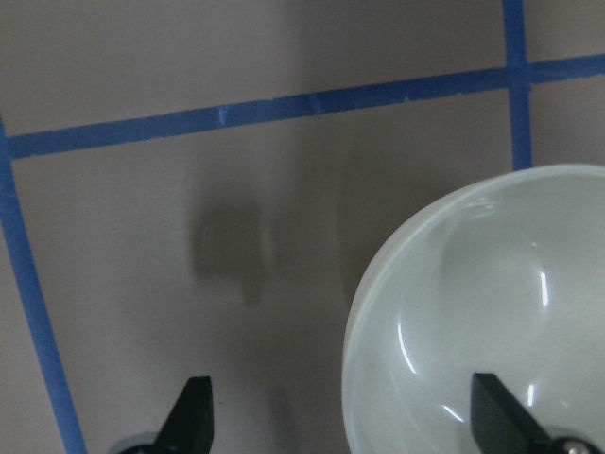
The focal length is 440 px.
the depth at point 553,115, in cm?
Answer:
20.6cm.
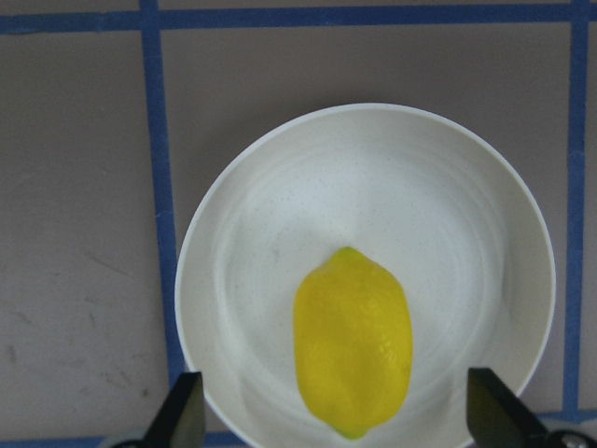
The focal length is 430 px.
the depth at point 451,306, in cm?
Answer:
24.9cm.
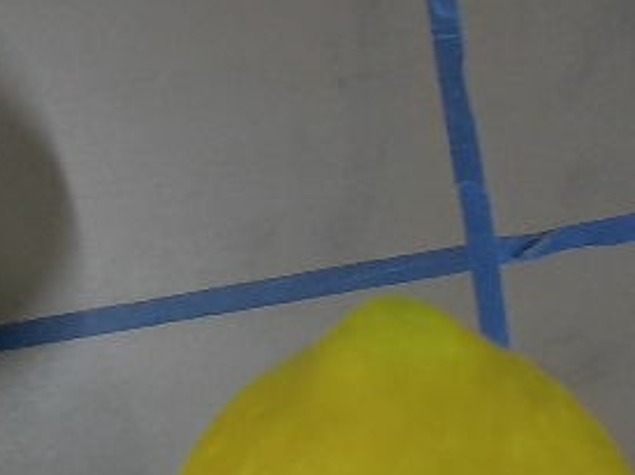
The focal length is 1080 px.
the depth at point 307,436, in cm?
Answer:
12.7cm.
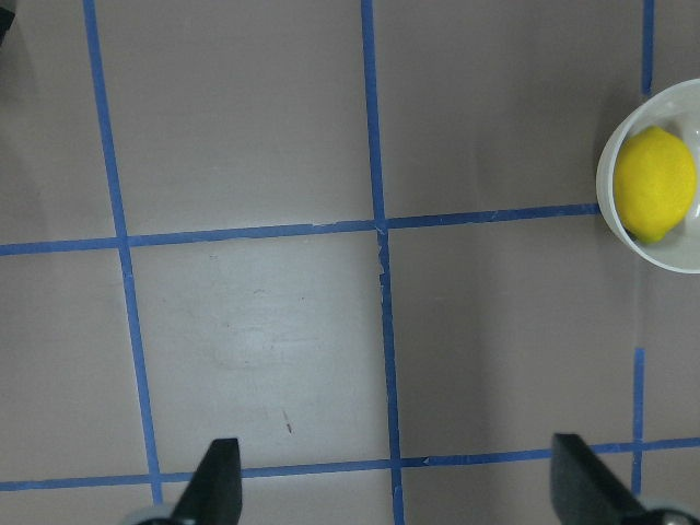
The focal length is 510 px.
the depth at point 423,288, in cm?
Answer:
47.7cm.
